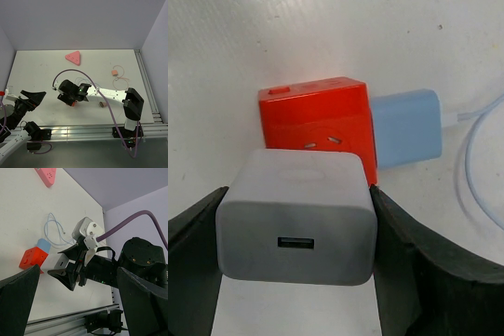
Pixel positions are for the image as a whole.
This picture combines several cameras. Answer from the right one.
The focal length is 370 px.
The range from the camera to the red socket cube at (318, 121) is 8in.
Comparing how far the white USB charger plug at (296, 237) and the blue adapter at (405, 126) are from the camera, the nearer is the white USB charger plug.
